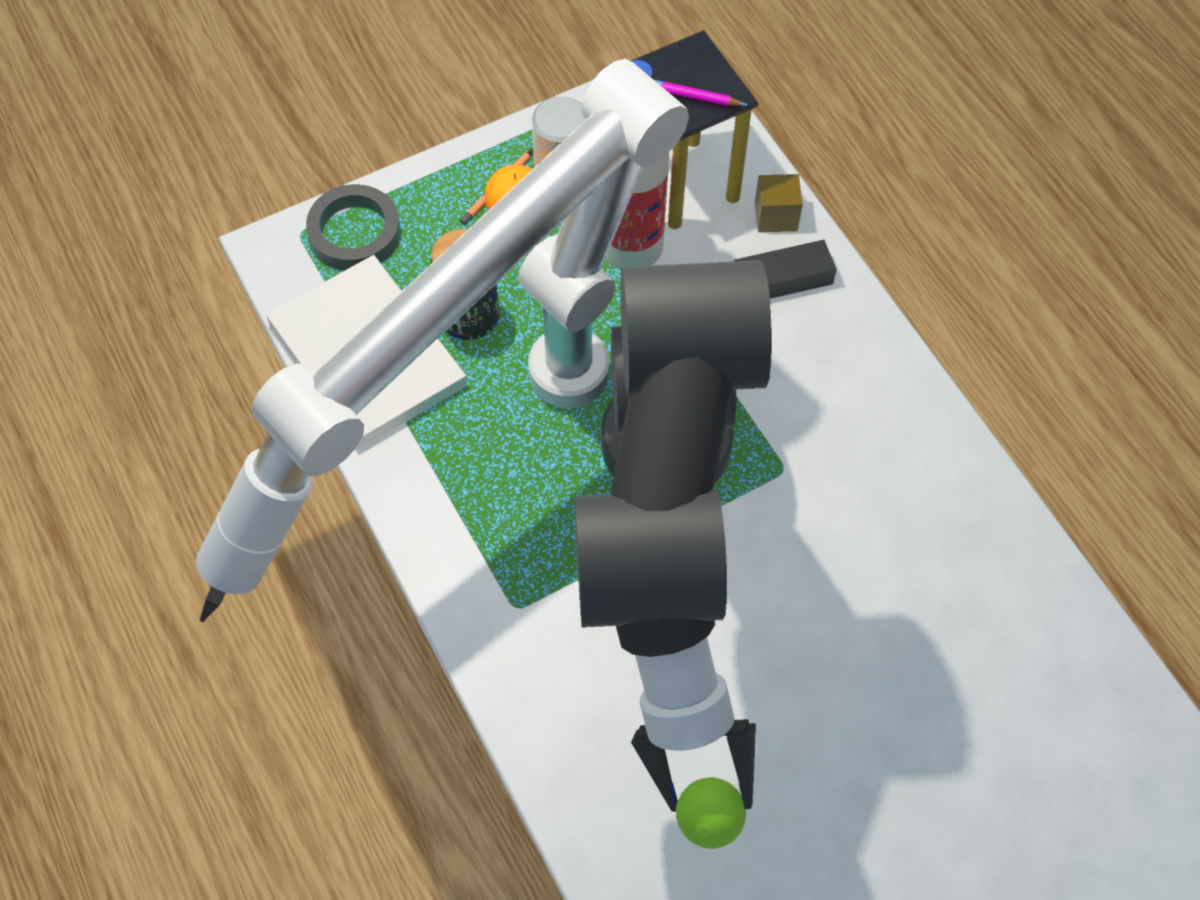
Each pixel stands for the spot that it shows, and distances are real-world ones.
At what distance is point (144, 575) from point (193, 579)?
0.261 feet

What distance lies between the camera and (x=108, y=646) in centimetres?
250.8

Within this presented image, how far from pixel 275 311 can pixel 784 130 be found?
1.448 meters

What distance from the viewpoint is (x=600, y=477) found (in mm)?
1736

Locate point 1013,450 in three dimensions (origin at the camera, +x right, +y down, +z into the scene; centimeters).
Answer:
(69.1, 0.1, 267.5)

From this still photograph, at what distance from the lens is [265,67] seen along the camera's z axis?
3.054m

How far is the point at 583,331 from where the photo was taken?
1.677 meters

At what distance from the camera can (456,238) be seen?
5.662ft

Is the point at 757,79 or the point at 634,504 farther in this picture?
the point at 757,79

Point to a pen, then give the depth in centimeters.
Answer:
[700,94], 174.2 centimeters

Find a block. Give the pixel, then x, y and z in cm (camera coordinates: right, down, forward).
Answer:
(797, 268), at (22.5, -20.7, 182.6)

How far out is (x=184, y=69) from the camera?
10.010ft

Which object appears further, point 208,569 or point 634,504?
point 208,569

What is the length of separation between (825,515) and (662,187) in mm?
398

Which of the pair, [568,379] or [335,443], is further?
[568,379]

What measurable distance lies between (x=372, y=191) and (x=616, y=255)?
0.988ft

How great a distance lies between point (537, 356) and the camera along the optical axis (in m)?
1.766

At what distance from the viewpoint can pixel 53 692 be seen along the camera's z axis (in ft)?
8.112

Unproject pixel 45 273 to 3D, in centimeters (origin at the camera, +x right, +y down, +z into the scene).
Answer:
(-98.2, -31.3, 283.3)
